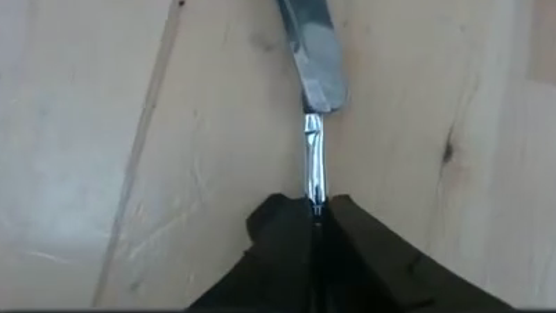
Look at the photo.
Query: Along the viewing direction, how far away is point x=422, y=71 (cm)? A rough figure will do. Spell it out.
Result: Eight centimetres.
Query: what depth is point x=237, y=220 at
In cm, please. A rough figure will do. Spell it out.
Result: Eight centimetres.
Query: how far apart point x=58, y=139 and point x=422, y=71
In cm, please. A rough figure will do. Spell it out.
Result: Seven centimetres.
